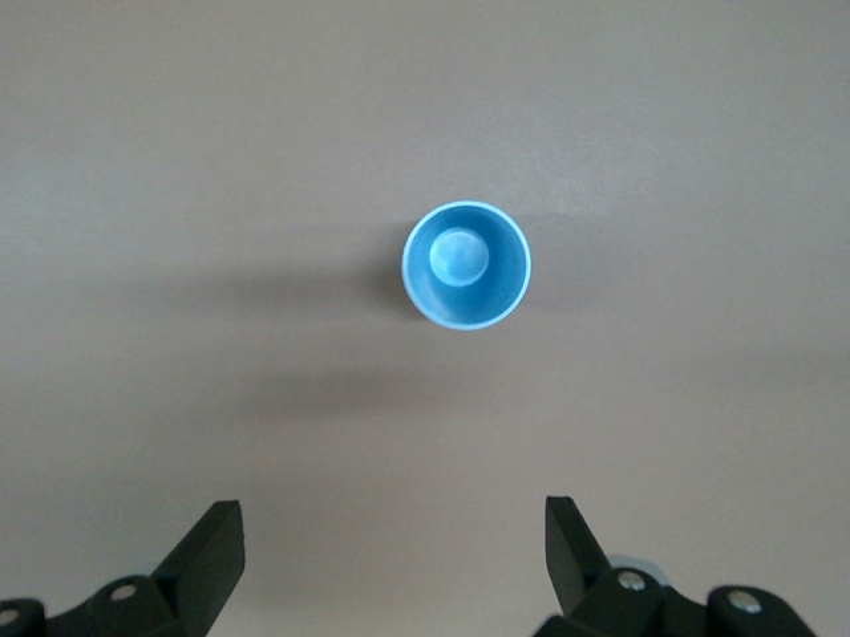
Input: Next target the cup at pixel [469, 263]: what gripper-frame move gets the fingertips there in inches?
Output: 1.8 in right, 3.0 in up and 10.3 in forward to get there.
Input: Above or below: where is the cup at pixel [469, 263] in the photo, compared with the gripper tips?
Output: The cup at pixel [469, 263] appears above the gripper tips in the photo.
